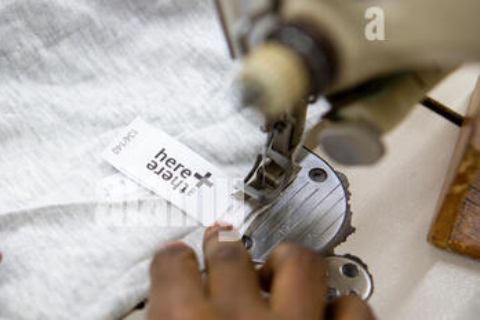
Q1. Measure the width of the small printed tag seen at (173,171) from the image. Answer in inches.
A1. 0.8 inches

